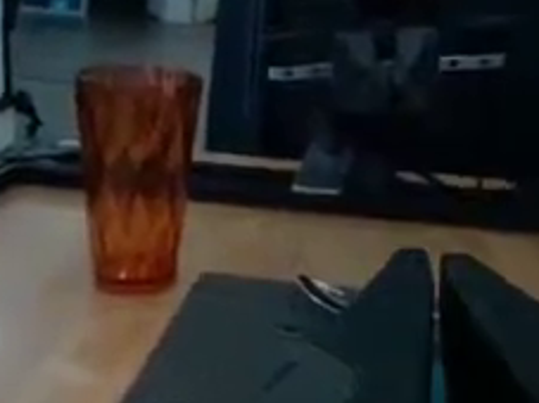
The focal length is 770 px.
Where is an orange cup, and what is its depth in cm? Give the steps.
Position in the image: (134, 103)
Opposite edges: (138, 67), (138, 290)
Size in pixels = 290 - 67 = 223 px
True size ≈ 16.4 cm
Distance from the camera = focal length · true size / size in pixels = 770 · 16.4 / 223 = 56.6 cm
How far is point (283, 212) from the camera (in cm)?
76.6
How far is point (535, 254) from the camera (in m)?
0.72
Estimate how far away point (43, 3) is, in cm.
442.9
